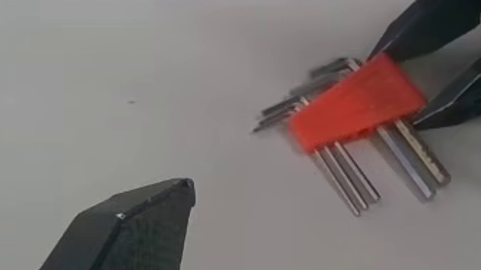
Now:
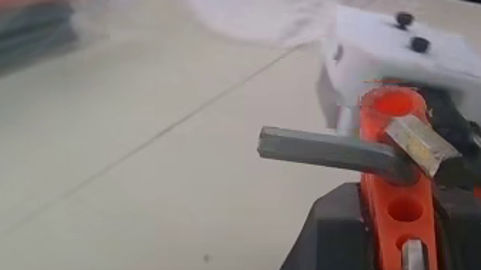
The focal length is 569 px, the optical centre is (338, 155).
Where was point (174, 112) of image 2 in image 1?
out of view
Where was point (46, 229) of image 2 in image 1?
out of view
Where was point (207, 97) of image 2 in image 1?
out of view
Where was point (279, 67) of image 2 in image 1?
out of view
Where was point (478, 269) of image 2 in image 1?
on the gripper
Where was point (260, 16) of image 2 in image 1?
out of view
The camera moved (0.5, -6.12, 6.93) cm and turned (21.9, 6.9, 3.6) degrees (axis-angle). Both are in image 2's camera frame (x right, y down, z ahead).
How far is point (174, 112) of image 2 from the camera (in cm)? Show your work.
In image 1: out of view, so can't triangulate
Depth ≈ 36.8 cm
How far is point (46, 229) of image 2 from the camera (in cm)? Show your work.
In image 1: out of view, so can't triangulate
Depth ≈ 25.7 cm
